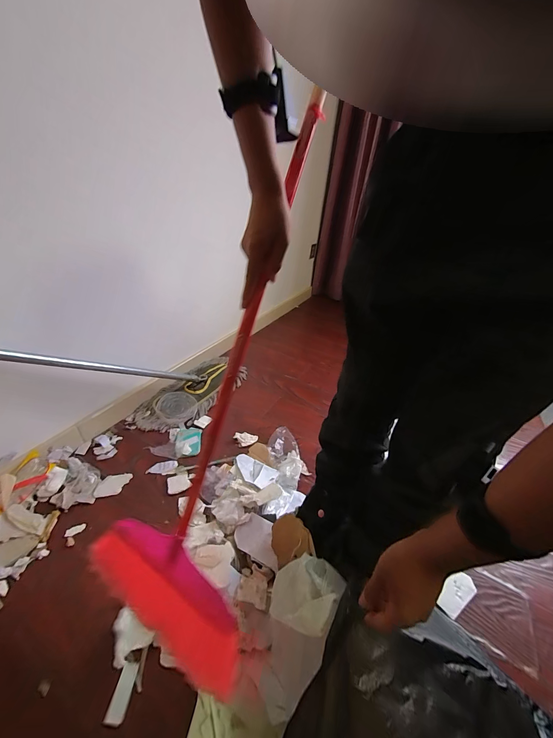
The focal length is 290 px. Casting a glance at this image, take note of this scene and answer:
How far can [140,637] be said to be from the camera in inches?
20.39

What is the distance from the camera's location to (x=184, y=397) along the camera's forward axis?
1022 millimetres

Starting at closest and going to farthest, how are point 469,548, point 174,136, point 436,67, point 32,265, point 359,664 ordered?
1. point 469,548
2. point 436,67
3. point 359,664
4. point 32,265
5. point 174,136

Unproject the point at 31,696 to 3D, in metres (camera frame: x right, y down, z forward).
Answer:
(-0.399, 0.533, 0.467)

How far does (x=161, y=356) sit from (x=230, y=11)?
867mm

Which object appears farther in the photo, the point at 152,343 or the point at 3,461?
the point at 152,343

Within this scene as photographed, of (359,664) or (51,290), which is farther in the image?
(51,290)

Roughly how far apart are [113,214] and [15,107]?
277 mm

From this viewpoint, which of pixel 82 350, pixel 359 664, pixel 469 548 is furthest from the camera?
pixel 82 350

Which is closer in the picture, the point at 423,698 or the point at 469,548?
the point at 469,548

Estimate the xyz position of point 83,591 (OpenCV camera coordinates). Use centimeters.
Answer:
(-39.7, 45.6, 58.9)

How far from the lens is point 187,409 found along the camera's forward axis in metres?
0.995

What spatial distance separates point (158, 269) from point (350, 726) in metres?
1.117

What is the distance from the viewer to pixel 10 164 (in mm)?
597

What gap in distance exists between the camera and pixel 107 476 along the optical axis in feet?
2.561

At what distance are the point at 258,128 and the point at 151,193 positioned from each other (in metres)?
0.739

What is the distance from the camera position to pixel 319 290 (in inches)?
85.03

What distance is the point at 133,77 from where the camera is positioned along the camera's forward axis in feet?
2.494

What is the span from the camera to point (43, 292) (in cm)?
68.6

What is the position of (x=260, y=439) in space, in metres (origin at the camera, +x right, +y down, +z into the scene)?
(-0.051, 0.231, 0.942)

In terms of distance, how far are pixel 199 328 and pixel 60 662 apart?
3.065 feet

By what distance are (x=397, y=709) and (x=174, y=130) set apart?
1.351 meters

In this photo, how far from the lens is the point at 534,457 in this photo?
0.218 metres
